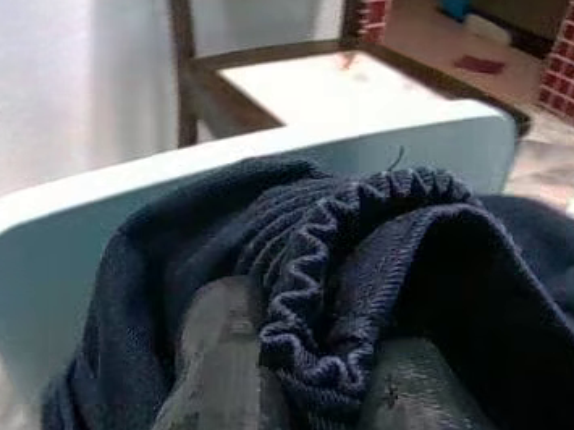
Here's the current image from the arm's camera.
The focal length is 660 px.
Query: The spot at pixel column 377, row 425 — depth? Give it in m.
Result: Looks like 0.060 meters.
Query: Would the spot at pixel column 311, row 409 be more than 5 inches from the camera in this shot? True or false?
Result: false
